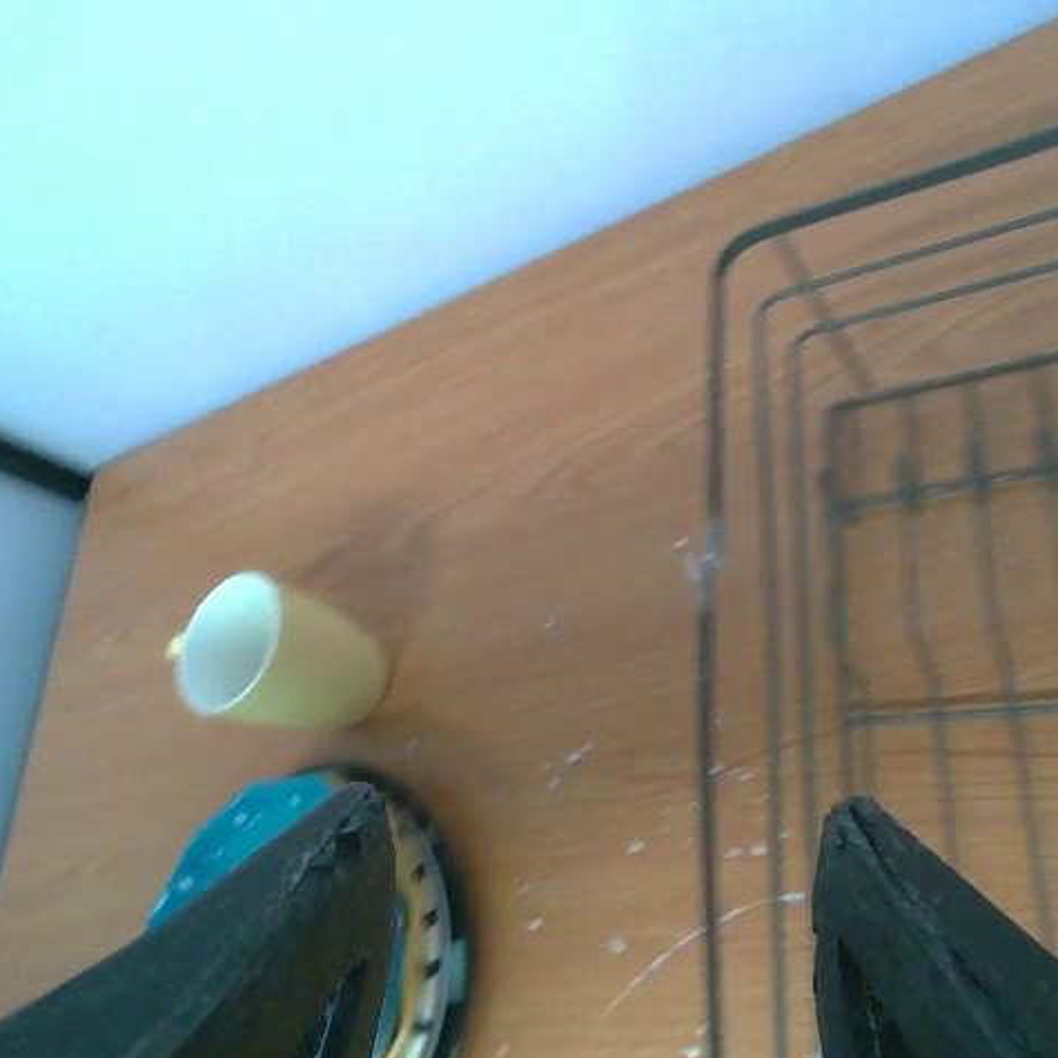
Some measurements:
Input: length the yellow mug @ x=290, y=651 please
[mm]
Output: 121 millimetres
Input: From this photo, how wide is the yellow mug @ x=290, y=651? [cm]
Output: 7.7 centimetres
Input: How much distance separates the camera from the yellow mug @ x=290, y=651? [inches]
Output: 18.7 inches
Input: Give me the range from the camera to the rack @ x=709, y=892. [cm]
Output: 40.1 centimetres
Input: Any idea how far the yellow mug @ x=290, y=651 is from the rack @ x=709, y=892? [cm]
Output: 25.3 centimetres
